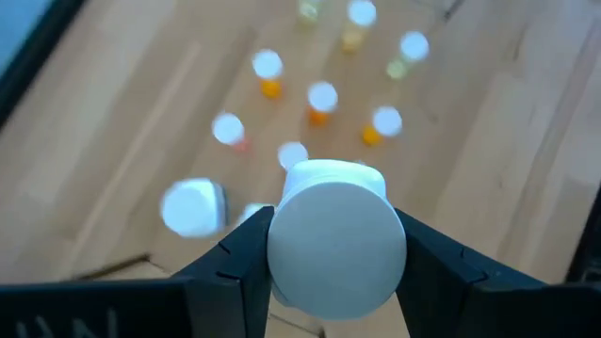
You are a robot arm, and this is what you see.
How much distance separates the camera from the larger white bottle at <335, 247>?
=> Approximately 8.0 cm
Can you tell how far pixel <354, 270> is from the camera?
=> Approximately 8.0 cm
Distance of pixel <354, 113> from the lens?
=> Approximately 35.1 cm
